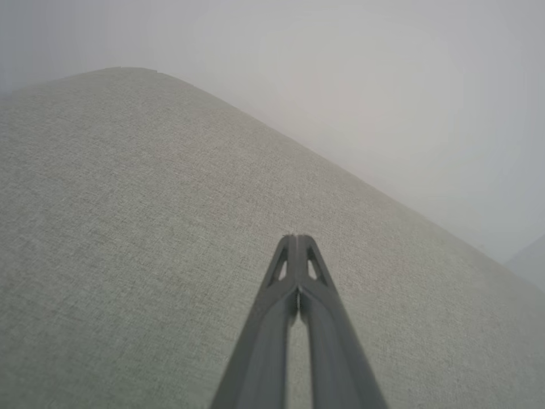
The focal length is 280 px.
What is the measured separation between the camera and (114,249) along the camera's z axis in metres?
0.205

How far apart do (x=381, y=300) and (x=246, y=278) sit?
0.446ft

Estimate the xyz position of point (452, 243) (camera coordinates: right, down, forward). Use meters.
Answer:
(0.285, 0.064, 0.417)

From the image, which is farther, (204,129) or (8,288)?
(204,129)

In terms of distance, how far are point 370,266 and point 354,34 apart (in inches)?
17.44

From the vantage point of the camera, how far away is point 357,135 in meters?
0.608

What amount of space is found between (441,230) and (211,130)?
392mm

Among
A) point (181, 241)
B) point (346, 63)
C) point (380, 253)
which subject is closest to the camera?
point (181, 241)

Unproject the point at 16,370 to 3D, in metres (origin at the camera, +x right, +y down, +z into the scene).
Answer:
(-0.133, 0.086, 0.151)

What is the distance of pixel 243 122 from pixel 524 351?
1.551 feet

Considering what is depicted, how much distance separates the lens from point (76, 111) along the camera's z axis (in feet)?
0.961

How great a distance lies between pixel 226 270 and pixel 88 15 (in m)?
0.657

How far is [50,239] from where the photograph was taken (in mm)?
193

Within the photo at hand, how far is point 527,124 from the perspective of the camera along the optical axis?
0.523 m

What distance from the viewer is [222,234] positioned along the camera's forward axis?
0.246m

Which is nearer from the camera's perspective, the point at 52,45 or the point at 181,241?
the point at 181,241

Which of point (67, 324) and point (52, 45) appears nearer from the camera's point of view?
point (67, 324)

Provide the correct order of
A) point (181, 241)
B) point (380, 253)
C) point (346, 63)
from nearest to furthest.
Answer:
point (181, 241) → point (380, 253) → point (346, 63)

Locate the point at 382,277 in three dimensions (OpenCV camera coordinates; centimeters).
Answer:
(11.6, 7.7, 28.6)

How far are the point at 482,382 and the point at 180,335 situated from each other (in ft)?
0.903

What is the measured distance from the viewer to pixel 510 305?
1.165 ft

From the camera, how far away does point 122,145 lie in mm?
280

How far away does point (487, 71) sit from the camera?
19.00 inches
